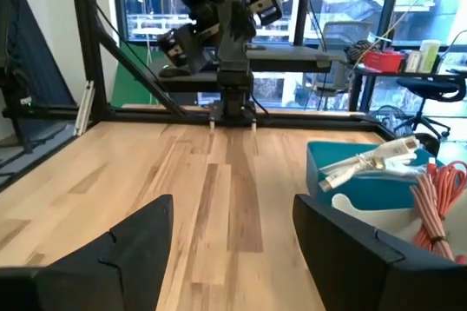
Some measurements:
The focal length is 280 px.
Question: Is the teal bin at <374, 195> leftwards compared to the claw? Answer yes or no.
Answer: no

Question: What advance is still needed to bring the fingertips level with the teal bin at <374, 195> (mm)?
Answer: Approximately 214 mm.

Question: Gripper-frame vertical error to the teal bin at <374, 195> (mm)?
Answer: Down: 111 mm.

